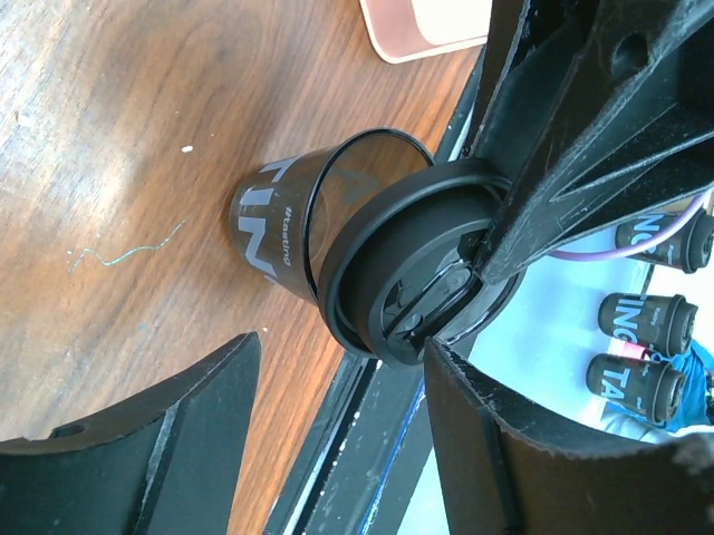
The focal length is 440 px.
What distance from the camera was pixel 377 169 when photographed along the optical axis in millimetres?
192

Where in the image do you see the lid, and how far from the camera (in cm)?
(415,279), 15.0 cm

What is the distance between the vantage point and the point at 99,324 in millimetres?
202

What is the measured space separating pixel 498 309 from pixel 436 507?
32.2 centimetres

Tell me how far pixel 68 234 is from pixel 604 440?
210 millimetres

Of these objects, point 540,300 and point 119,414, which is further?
point 540,300

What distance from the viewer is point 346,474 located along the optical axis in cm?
33.2

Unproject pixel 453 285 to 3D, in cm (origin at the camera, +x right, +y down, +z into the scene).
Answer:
(3.3, 0.6, 16.2)

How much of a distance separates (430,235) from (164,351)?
16.2cm

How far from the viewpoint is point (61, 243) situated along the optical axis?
187 mm

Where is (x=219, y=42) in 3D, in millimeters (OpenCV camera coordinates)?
(-74, -116, 219)

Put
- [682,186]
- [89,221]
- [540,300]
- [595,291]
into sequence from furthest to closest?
[595,291], [540,300], [89,221], [682,186]

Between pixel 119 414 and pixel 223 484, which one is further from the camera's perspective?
pixel 223 484

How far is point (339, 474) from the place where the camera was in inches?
12.88

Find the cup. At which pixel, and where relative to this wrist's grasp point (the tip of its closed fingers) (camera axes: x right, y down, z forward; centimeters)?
[277, 219], offset (-2.8, -4.6, 3.4)

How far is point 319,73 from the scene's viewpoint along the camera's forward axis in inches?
10.35

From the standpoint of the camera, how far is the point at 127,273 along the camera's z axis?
207 millimetres

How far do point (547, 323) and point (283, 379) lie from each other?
14.77 inches

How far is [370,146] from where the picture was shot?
18.1 centimetres
